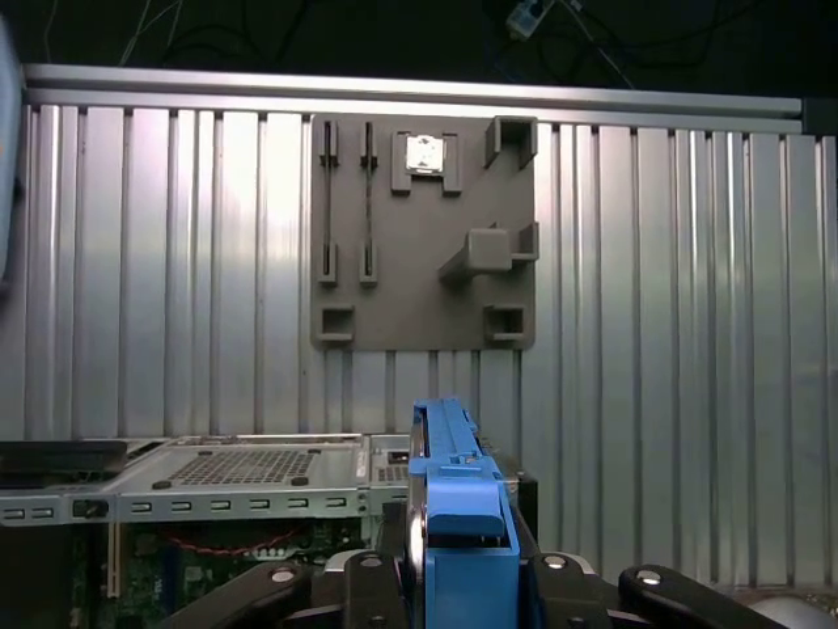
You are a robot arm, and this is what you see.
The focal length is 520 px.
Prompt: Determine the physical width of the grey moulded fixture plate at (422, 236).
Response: 201 mm

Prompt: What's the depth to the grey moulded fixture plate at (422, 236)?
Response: 476 mm

